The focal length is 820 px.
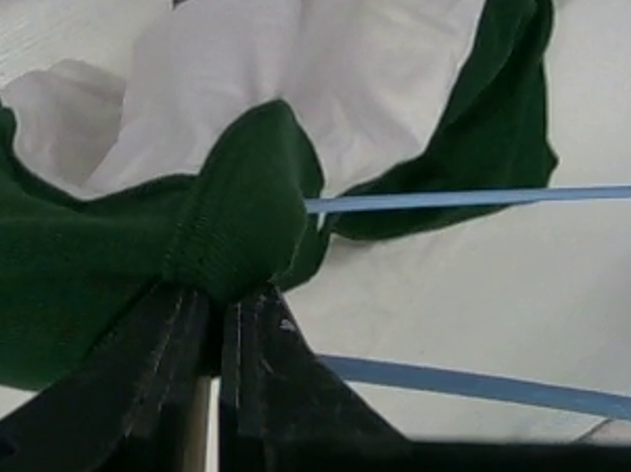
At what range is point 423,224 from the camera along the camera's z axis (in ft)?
1.62

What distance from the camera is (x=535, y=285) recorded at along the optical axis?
0.53 metres

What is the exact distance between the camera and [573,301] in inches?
21.12

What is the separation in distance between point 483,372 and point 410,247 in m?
0.10

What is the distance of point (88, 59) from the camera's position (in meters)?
0.46

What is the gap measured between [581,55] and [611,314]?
167mm

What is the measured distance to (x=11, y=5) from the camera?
448 millimetres

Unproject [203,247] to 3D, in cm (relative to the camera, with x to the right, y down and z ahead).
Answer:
(-1.9, 0.2, 13.6)

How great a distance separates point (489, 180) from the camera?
0.48 metres

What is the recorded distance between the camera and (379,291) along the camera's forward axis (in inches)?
19.93

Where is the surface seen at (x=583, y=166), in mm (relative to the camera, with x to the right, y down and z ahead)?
(169, -45, 530)

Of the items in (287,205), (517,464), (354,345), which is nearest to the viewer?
(517,464)

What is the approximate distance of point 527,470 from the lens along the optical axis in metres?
0.03

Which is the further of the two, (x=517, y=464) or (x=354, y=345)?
(x=354, y=345)

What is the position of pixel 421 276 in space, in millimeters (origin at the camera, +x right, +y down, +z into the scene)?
(64, 25, 513)

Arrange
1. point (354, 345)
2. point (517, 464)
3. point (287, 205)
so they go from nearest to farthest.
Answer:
1. point (517, 464)
2. point (287, 205)
3. point (354, 345)

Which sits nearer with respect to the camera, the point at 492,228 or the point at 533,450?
the point at 533,450

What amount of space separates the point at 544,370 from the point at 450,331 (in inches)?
2.71

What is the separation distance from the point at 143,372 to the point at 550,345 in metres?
0.47

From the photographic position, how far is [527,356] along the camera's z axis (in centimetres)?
53.3

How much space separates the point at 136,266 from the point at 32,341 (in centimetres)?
3.3

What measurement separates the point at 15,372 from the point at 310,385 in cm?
10.9
